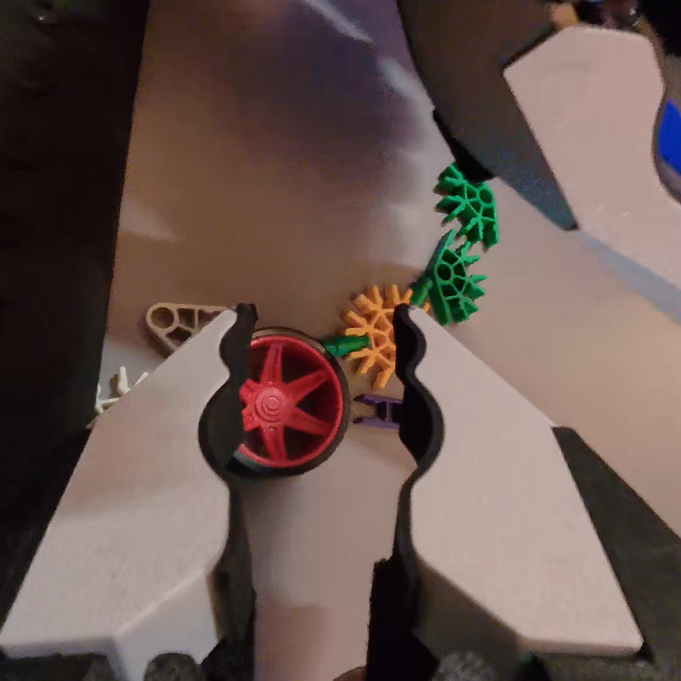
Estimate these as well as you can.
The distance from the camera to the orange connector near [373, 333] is 19.1 cm.
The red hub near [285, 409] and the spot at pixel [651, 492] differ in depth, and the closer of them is the red hub near [285, 409].
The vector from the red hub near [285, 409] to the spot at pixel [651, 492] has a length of 16.6 cm.
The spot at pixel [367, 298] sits 19.3 cm from the camera.
